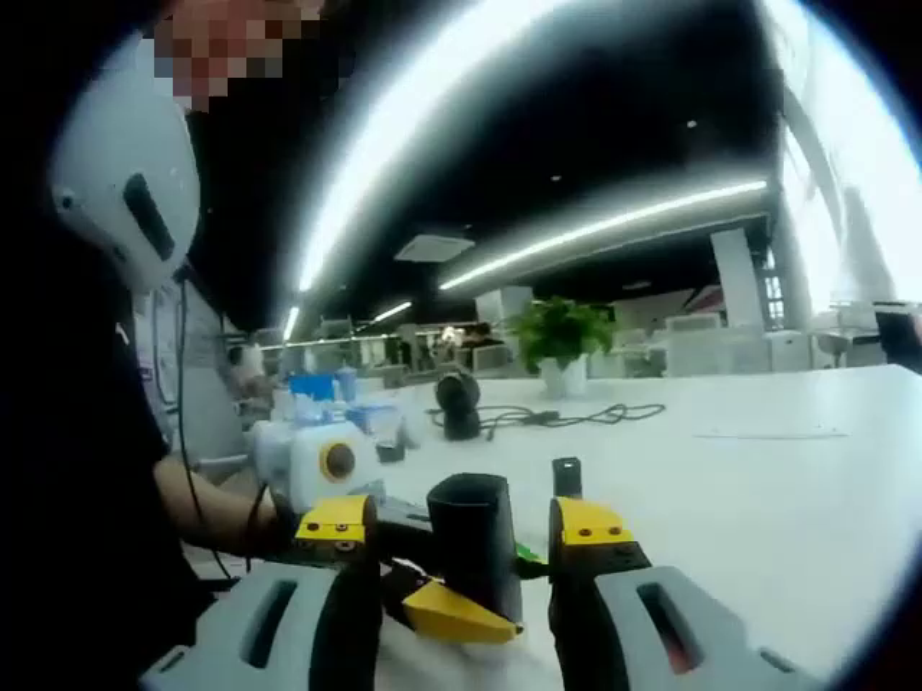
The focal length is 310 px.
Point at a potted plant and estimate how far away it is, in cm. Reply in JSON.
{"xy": [558, 331], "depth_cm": 84.1}
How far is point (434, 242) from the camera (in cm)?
371.1
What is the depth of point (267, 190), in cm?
209.0
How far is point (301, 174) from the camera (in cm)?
206.0
